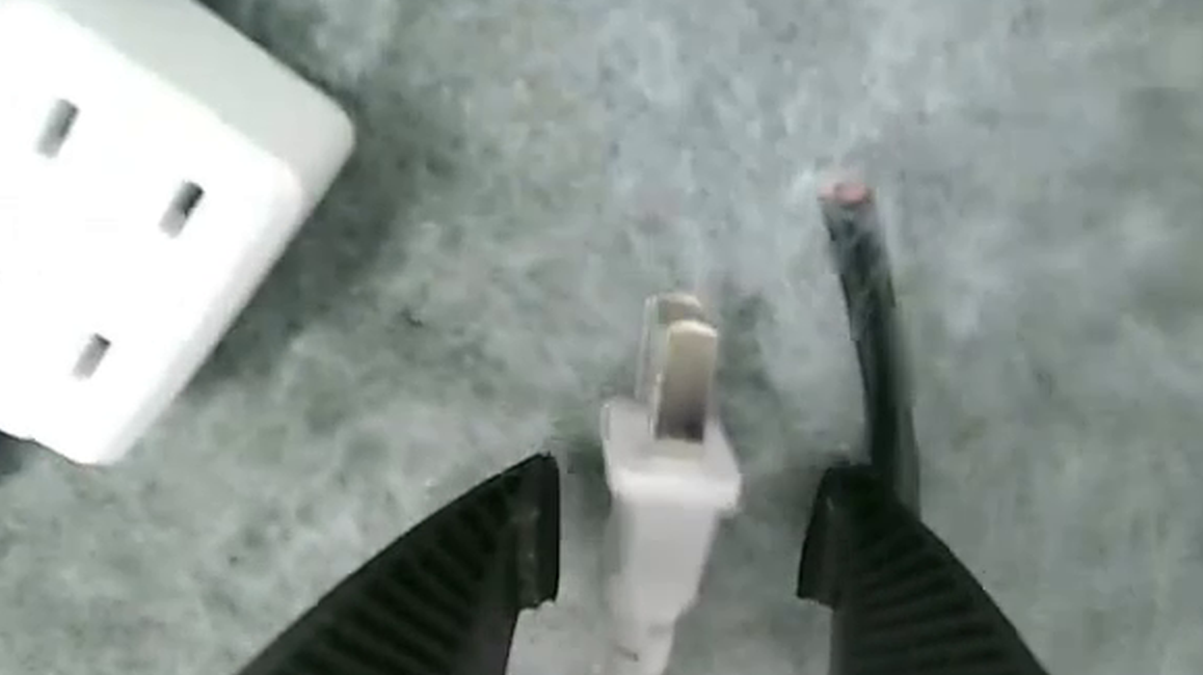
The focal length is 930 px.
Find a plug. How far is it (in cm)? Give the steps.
Location: (667, 447)
Opposite edges: (609, 513), (732, 513)
Size in the image = 732 - 609 = 123 px
Actual size: about 1.6 cm
Depth = focal length * actual size / size in the image = 930 * 1.6 / 123 = 12.1 cm
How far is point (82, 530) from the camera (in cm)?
13.6
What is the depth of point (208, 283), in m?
0.097
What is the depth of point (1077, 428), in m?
0.125
